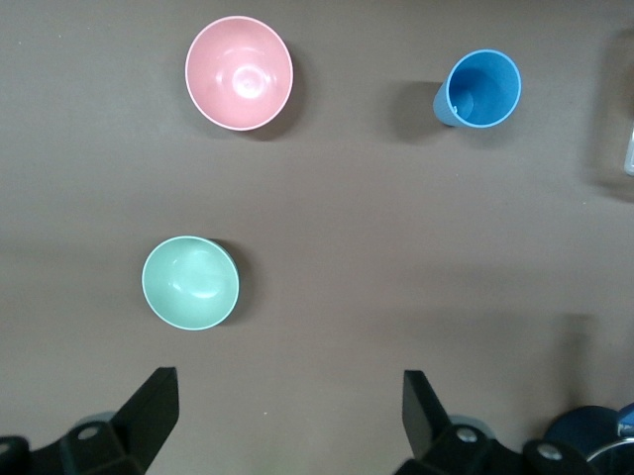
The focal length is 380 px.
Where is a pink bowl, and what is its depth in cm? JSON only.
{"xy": [239, 66], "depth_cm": 51.2}
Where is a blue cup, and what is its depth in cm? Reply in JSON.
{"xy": [478, 94], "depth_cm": 50.1}
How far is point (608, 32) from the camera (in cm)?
50.3
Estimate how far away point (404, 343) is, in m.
0.588
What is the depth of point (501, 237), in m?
0.555
